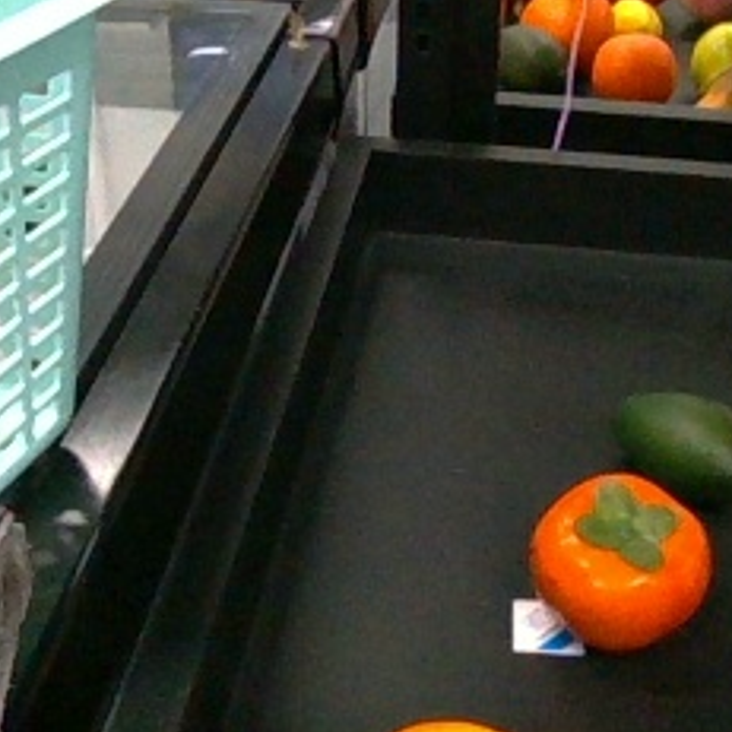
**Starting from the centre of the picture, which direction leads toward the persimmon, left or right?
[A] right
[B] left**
A

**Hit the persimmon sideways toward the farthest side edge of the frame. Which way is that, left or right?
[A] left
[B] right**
A

